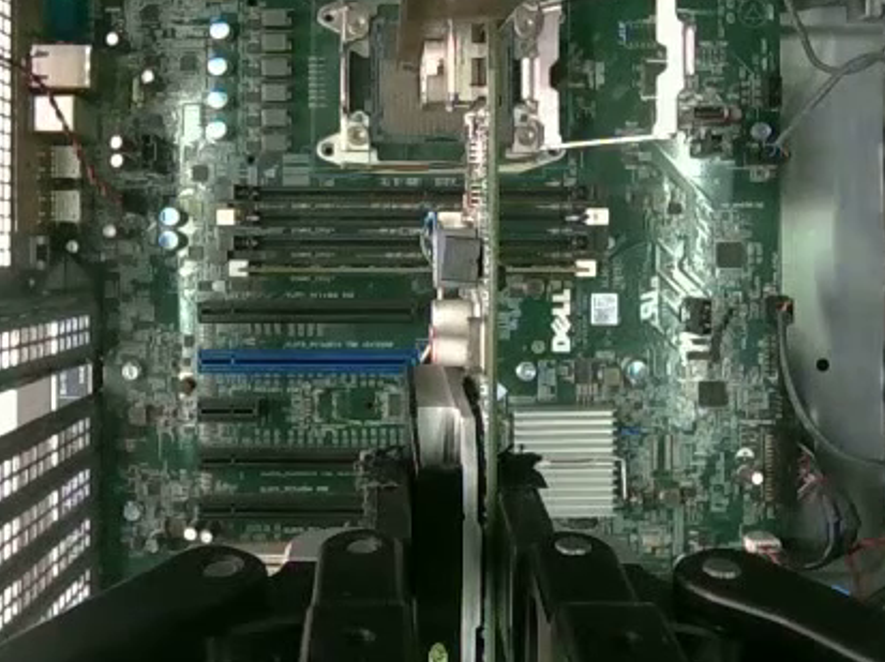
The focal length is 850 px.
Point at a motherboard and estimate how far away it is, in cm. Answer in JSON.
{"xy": [277, 238], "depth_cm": 35.0}
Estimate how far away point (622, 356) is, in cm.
35.2
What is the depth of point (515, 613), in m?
0.116
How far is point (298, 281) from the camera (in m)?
0.352
